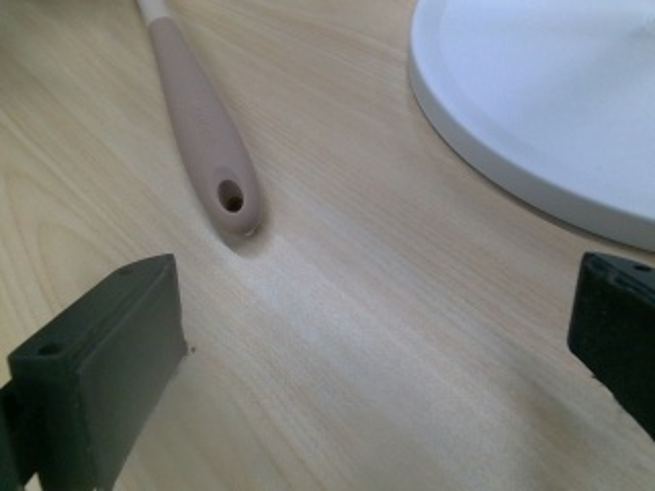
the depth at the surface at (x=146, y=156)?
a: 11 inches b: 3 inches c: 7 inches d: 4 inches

c

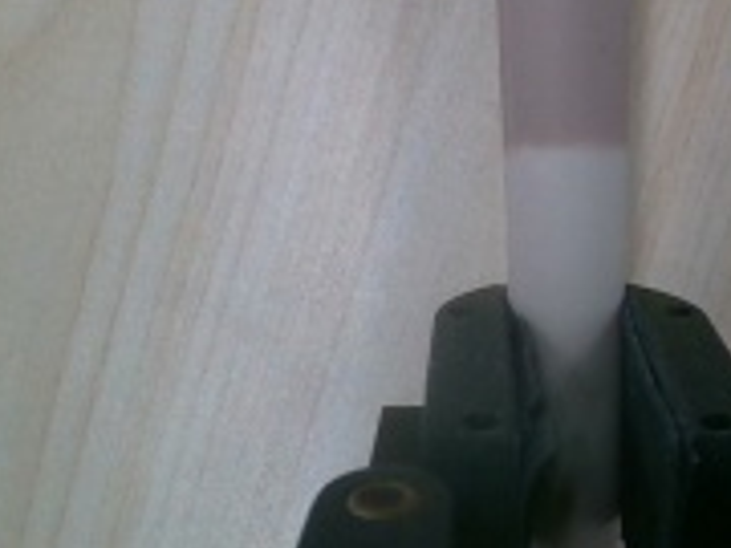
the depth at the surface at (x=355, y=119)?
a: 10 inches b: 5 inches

b

